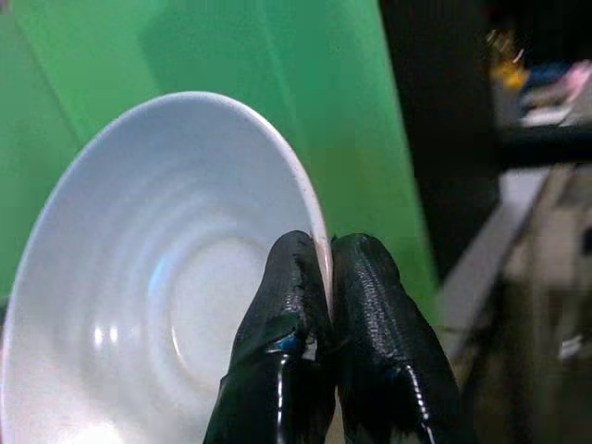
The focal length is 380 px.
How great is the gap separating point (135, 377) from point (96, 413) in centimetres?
2.0

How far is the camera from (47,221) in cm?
16.8

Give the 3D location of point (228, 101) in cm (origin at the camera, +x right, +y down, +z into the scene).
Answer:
(-2.2, -3.7, 11.8)

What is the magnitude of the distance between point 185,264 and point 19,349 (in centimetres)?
8.0

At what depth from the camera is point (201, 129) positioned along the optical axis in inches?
5.53

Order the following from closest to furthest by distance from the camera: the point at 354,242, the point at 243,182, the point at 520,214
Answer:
the point at 354,242 → the point at 243,182 → the point at 520,214

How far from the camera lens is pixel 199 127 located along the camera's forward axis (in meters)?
0.14

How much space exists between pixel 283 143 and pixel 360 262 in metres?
0.04

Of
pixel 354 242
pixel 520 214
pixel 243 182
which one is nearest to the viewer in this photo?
pixel 354 242

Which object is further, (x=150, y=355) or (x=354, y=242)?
(x=150, y=355)

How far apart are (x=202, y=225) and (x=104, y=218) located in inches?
1.93

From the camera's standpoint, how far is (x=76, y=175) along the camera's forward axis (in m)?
0.16

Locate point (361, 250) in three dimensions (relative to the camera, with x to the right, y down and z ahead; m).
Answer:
(0.013, 0.007, 0.078)

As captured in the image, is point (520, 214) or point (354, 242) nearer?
point (354, 242)

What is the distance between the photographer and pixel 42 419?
0.506 ft

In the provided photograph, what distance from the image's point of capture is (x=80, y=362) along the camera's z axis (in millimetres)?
167

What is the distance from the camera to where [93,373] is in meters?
0.17

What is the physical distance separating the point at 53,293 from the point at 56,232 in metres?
0.03

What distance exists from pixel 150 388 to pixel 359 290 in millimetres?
130

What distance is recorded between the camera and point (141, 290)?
6.86 inches

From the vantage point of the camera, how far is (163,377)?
159mm

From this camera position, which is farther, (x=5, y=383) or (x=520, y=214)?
(x=520, y=214)

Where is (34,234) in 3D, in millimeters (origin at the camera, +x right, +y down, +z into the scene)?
(-119, 8, 169)
